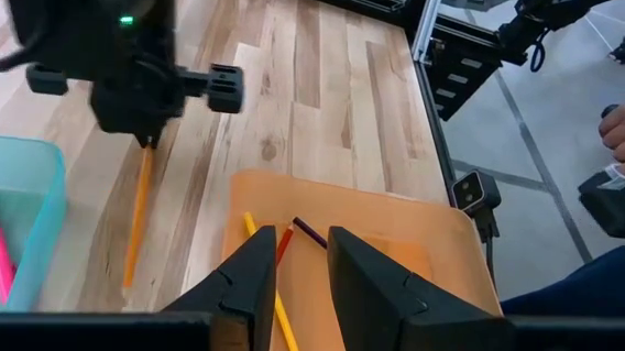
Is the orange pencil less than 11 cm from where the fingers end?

nope

